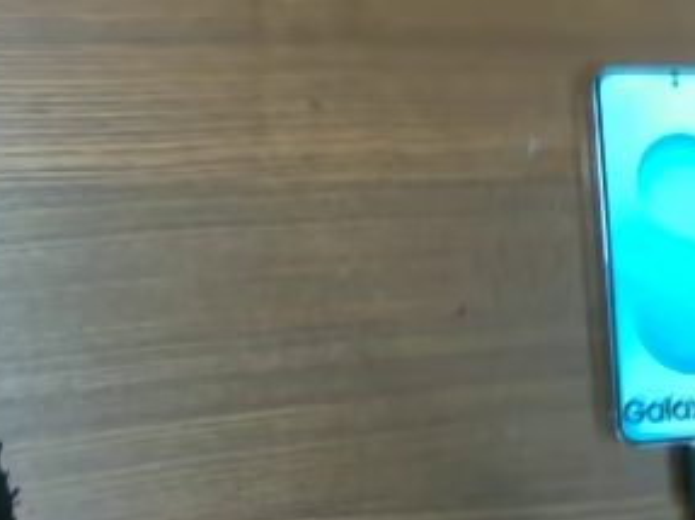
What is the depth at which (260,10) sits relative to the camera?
0.292 meters

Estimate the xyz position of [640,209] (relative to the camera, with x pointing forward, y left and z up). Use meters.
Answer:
(0.300, -0.115, 0.020)

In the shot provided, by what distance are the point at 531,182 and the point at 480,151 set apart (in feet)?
0.078

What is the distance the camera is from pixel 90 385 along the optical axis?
0.275 m

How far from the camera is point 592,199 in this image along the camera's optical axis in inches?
12.02

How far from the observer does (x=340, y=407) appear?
286 millimetres

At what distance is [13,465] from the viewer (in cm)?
27.0

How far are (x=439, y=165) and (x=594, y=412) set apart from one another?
11.2 cm

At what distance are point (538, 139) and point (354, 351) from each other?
0.110 meters

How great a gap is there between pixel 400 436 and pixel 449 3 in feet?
0.548

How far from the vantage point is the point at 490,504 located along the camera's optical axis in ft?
0.956

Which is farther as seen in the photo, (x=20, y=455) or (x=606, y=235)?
(x=606, y=235)

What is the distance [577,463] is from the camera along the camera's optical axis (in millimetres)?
297

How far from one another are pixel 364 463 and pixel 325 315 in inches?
2.16

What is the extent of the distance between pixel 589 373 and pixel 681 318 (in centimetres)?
4.2

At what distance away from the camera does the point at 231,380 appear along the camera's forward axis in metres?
0.281

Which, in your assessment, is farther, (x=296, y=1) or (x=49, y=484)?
(x=296, y=1)

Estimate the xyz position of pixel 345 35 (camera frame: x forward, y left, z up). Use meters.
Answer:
(0.296, 0.001, 0.086)

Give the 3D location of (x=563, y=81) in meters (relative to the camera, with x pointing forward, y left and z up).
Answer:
(0.307, -0.087, 0.072)

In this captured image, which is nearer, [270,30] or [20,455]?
[20,455]

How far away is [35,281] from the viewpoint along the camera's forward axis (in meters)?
0.274
